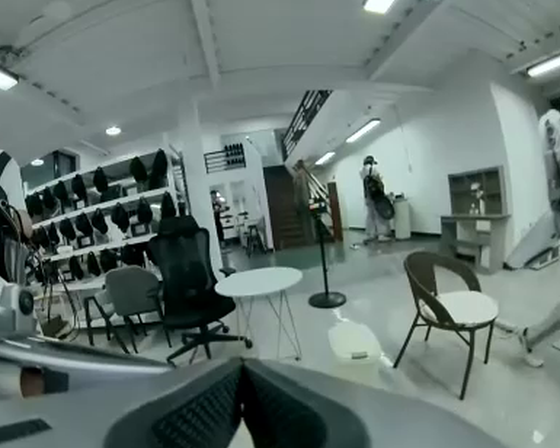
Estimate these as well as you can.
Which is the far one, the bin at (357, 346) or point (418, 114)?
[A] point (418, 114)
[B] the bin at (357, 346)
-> [A]
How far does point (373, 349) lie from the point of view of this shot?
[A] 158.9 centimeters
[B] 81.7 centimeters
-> [B]
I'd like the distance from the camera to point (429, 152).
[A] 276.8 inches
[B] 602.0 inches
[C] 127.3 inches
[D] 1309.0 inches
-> [C]
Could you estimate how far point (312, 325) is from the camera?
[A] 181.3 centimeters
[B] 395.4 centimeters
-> [A]
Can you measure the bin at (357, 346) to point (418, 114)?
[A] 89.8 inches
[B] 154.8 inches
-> [B]
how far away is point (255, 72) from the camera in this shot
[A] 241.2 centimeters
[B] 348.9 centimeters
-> [A]
